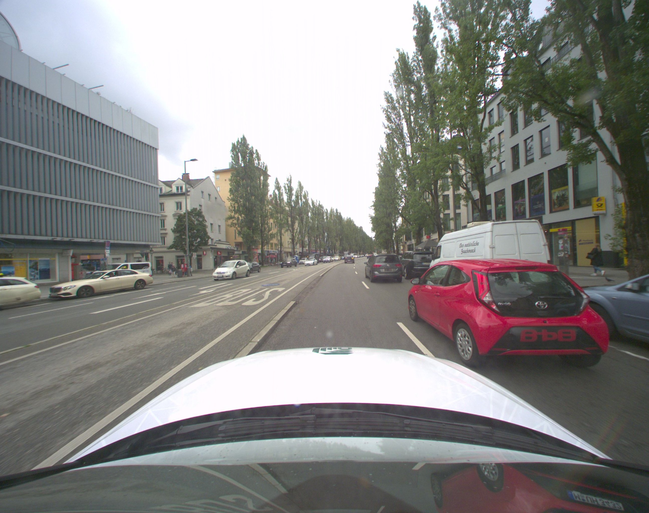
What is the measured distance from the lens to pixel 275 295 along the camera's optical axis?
8956 mm

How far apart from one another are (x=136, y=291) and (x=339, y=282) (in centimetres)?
1302

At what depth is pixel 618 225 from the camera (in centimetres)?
845

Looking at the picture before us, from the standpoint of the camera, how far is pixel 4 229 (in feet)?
67.2

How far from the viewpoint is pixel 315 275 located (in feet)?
58.1

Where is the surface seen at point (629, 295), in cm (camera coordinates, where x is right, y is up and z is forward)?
(472, -62, 381)

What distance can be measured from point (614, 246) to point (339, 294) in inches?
386

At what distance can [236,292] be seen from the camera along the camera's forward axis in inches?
405

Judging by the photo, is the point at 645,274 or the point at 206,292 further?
the point at 206,292

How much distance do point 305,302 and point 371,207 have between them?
47.7 metres

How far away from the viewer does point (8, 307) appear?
10693 millimetres

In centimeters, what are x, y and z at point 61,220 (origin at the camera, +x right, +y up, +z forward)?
(-2623, 339, 2383)

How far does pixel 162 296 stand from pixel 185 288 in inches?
127

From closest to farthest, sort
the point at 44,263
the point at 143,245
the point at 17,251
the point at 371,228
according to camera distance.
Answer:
the point at 17,251 < the point at 44,263 < the point at 143,245 < the point at 371,228

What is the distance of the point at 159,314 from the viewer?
261 inches

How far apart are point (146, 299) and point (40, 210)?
75.6 ft

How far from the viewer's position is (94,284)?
13.8 meters

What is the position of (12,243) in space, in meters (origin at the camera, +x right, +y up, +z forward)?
(-27.39, 0.98, 21.00)

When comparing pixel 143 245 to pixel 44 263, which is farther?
pixel 143 245

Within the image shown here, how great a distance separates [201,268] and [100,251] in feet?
71.4

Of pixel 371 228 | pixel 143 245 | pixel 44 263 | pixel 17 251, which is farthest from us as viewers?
pixel 371 228

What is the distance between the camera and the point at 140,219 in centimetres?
3120

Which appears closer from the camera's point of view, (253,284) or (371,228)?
(253,284)
